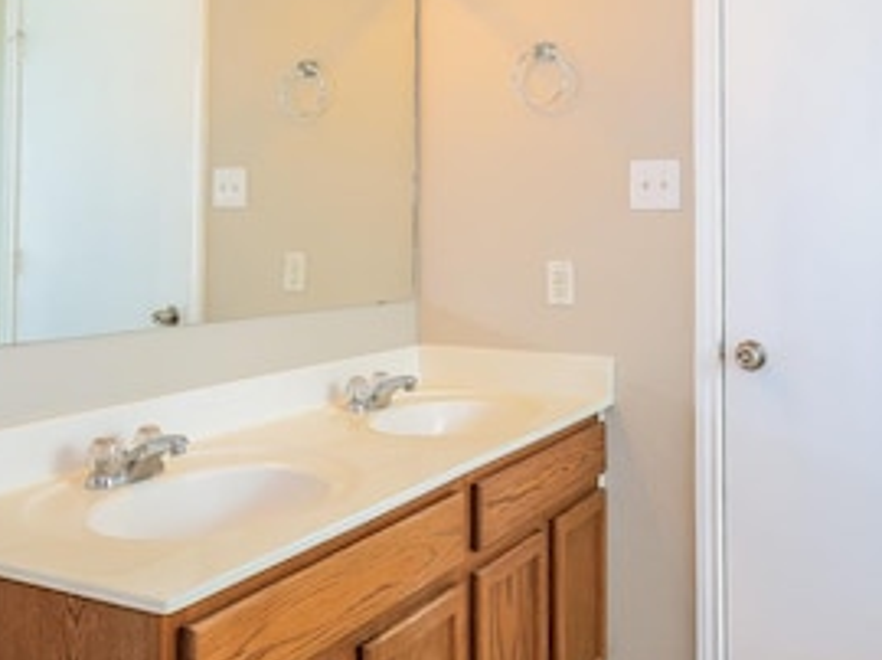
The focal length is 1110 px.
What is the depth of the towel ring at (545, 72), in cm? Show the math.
Edge pixels: (545, 41), (545, 113)
Actual span ≈ 17.3 cm
Span in pixels = 113 − 41 = 72 px
Depth = focal length × actual span / span in pixels = 1110 × 17.3 / 72 = 266.7 cm
